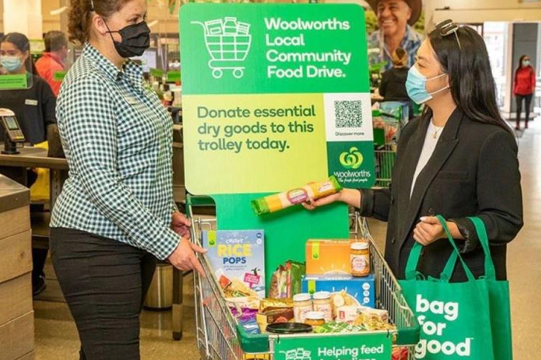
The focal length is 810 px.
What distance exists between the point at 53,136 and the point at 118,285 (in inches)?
108

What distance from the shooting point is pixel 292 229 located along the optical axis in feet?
8.63

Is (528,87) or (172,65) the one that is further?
(528,87)

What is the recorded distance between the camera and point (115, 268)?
252 centimetres

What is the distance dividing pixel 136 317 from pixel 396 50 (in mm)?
6469

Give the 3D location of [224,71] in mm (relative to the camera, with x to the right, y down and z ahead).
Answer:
(-146, -349, 2610)

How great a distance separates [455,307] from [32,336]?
1838 millimetres

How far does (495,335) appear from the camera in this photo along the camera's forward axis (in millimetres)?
2354

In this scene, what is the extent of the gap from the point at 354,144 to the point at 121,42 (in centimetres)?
82

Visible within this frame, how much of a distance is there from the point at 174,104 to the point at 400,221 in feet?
16.5

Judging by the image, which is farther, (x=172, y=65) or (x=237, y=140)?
(x=172, y=65)

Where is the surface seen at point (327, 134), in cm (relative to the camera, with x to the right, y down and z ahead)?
(19, -15, 268)

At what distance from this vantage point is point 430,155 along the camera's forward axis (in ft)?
8.23

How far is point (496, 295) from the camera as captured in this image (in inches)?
91.6

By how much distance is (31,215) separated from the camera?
18.2ft

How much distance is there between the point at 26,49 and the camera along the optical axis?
6181mm

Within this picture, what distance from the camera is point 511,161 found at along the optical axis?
93.7 inches

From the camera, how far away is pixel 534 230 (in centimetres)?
769

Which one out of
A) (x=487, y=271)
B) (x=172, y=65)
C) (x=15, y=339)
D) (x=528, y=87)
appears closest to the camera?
(x=487, y=271)

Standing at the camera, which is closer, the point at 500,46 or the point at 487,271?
the point at 487,271

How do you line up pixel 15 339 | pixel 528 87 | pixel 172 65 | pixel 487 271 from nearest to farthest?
pixel 487 271, pixel 15 339, pixel 172 65, pixel 528 87

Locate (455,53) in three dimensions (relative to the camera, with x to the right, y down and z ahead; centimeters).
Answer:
(55, -38, 243)

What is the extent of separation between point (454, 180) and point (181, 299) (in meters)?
2.57
